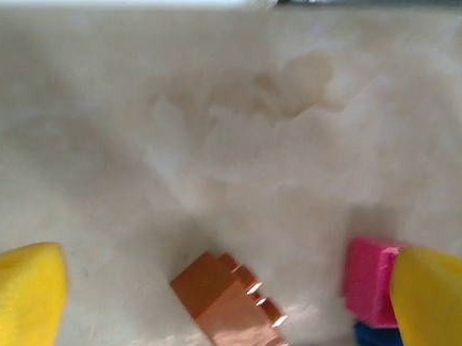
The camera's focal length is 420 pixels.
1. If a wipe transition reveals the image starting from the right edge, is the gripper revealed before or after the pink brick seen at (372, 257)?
after
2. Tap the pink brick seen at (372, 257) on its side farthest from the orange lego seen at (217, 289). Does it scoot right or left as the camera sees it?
left
